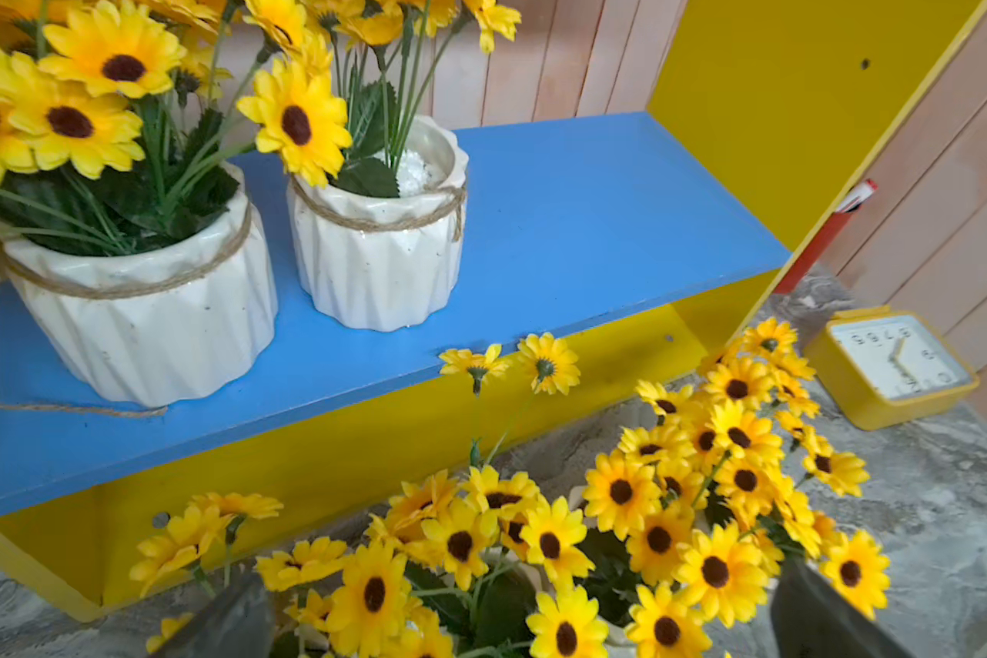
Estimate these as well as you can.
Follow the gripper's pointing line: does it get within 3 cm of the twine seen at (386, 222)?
no
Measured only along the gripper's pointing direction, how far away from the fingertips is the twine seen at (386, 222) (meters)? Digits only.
0.160
